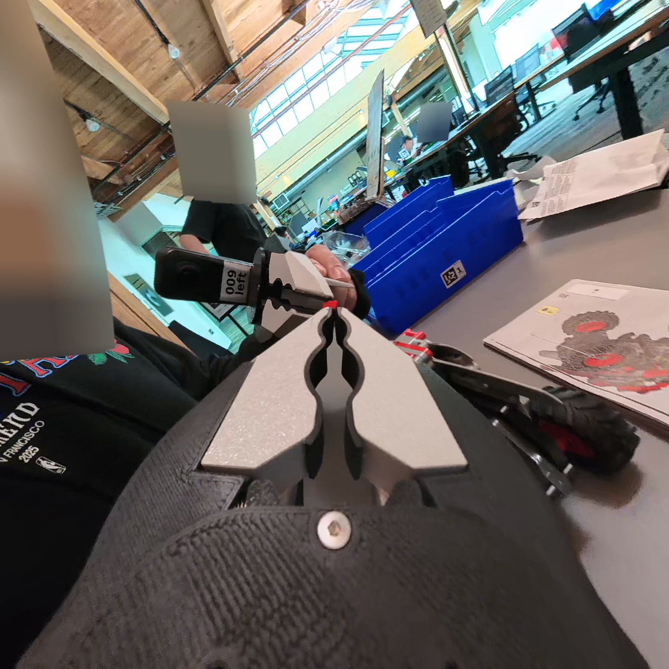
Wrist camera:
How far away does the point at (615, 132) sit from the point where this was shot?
The distance from the camera to the point at (615, 132) is 250.2 cm.
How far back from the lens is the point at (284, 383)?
The point at (284, 383) sits 8.6 cm from the camera.
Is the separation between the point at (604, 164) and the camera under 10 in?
no
